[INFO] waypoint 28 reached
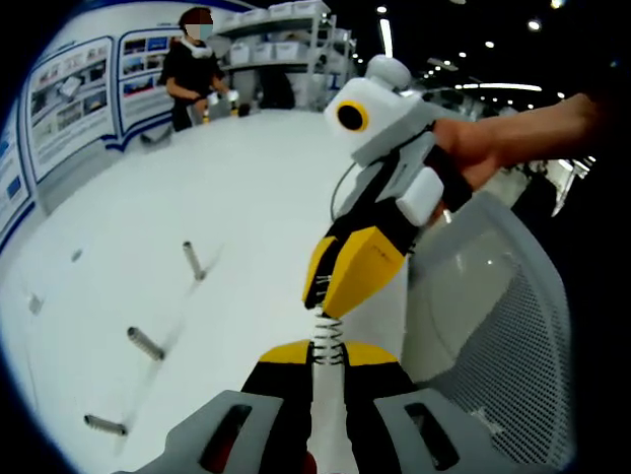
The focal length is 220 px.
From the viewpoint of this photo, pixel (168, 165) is 547 mm away.
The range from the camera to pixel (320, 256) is 134 mm.
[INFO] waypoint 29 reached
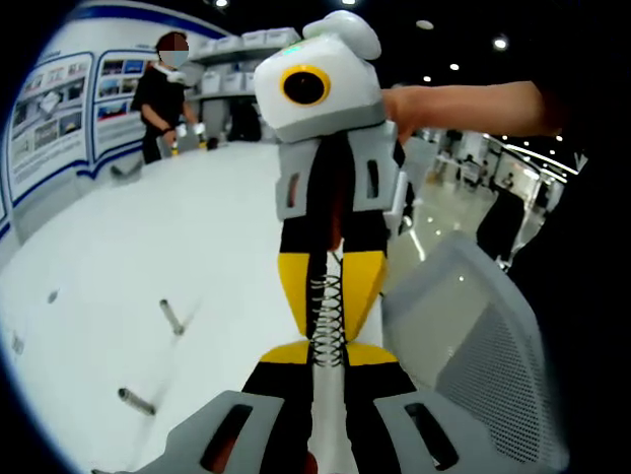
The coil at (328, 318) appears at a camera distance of 111 mm.
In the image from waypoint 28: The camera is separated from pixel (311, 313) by 233 mm.
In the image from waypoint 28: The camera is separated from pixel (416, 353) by 201 mm.
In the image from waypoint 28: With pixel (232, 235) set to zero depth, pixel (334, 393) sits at -157 mm.
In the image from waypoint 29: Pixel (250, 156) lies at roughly 1102 mm from the camera.
